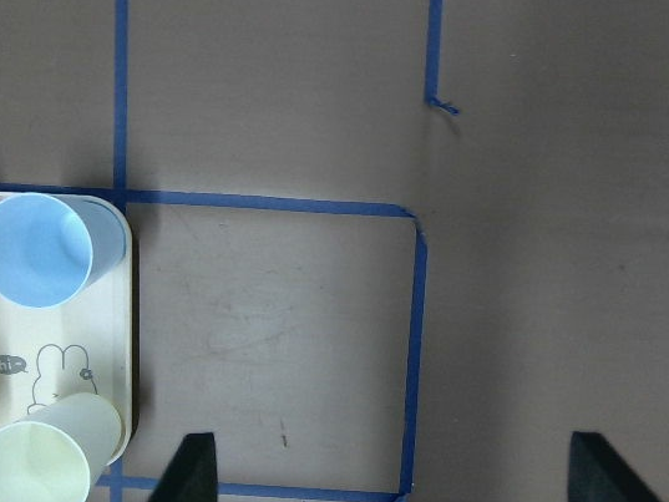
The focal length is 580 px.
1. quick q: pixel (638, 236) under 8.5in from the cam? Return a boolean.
False
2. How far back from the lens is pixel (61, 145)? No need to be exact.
18in.
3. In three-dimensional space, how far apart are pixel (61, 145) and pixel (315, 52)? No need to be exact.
8in.
